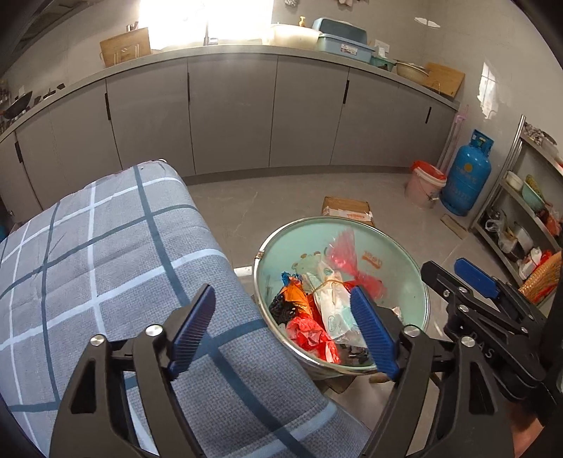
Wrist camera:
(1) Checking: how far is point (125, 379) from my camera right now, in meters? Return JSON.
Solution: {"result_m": 0.120}
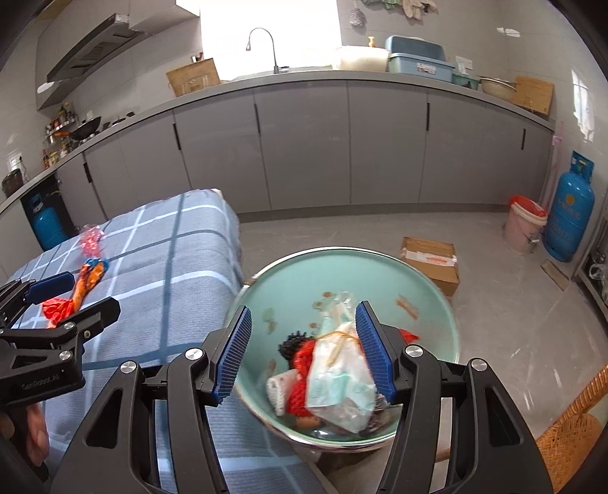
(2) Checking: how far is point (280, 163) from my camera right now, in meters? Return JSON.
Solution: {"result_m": 1.088}
